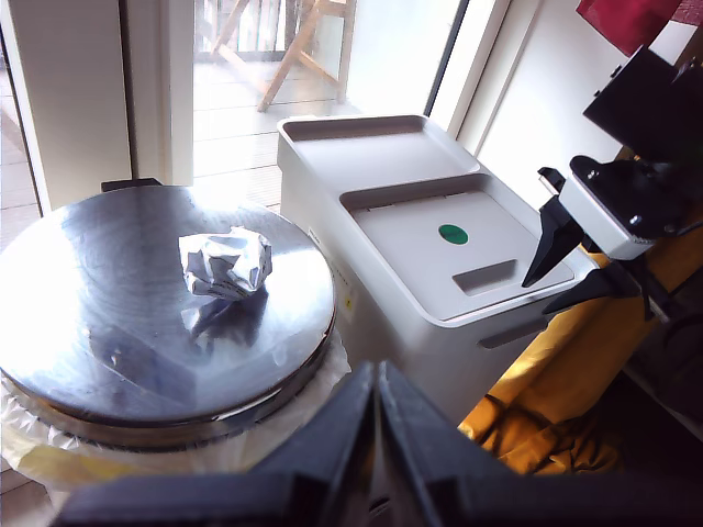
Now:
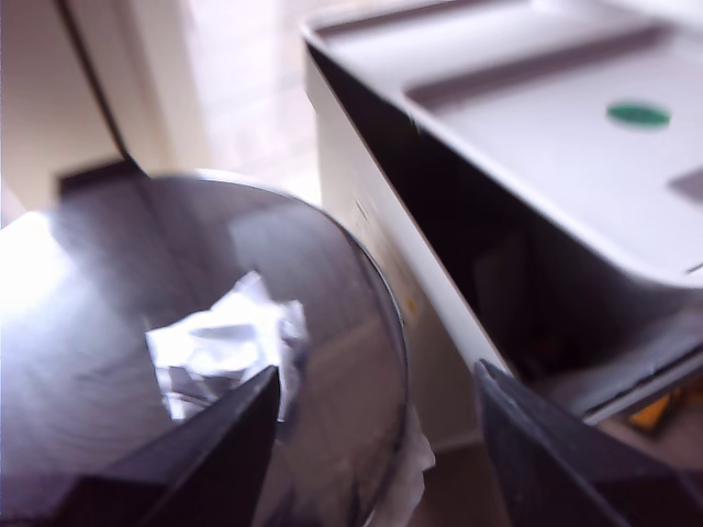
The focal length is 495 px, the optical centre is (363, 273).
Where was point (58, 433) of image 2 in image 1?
[103, 301]
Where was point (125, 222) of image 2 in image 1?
[154, 209]
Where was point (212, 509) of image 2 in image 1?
on the gripper
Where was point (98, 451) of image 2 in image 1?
[130, 312]
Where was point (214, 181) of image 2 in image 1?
[213, 198]
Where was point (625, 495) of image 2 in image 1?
on the gripper
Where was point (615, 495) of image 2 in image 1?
on the gripper
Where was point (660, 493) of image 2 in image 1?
on the gripper
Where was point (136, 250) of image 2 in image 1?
[161, 223]
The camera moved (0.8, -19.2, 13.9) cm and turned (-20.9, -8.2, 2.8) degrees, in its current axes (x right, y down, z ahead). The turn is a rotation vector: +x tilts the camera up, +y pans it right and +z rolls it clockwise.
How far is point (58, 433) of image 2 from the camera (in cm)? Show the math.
Same point in image 1: (103, 301)
Lens distortion: small
Without the rotation = (103, 301) rotated by (20.9, 8.2, -2.8) degrees = (177, 130)
Shift in y = 130 - 433 = -303 px
Pixels from centre = 130 - 273 = -143 px
Depth = (focal length * move down - pixels from centre * move ahead) / shift = (495 * (-19.2) - (-143) * 13.9) / (-303) = (-9504 - (-1987.7)) / (-303) = -7516.3 / (-303) = 24.8 cm
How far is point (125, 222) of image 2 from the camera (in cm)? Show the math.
Same point in image 1: (154, 209)
Lens distortion: small
Without the rotation = (154, 209) rotated by (20.9, 8.2, -2.8) degrees = (207, 26)
Shift in y = 26 - 222 = -196 px
Pixels from centre = 26 - 273 = -247 px
Depth = (focal length * move down - pixels from centre * move ahead) / shift = (495 * (-19.2) - (-247) * 13.9) / (-196) = (-9504 - (-3433.3)) / (-196) = -6070.7 / (-196) = 31.0 cm
